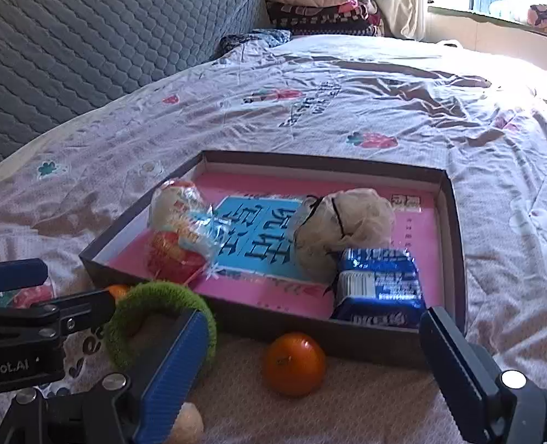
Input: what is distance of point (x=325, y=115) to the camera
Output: I'd say 552 millimetres.
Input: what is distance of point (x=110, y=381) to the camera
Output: I'd say 74 millimetres.
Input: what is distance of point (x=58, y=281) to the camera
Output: I'd say 273 millimetres.
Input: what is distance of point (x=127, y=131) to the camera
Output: I'd say 579 millimetres.
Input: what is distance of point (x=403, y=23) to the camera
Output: I'd say 2075 millimetres.
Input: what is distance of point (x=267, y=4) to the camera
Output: I'd say 1679 millimetres.
